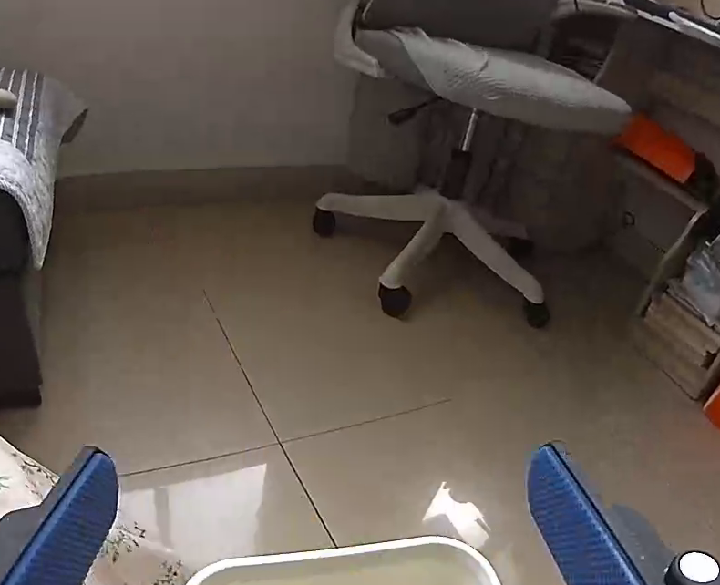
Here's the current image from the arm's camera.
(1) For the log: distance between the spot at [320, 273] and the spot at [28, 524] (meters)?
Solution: 1.074 metres
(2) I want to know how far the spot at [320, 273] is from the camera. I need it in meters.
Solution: 1.146 metres
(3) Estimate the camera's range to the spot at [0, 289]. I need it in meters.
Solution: 0.563 metres
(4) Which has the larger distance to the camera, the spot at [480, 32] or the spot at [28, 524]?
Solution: The spot at [480, 32]
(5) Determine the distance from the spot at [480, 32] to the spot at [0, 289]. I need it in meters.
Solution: 1.057 metres
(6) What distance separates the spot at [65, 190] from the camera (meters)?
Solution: 1.126 metres
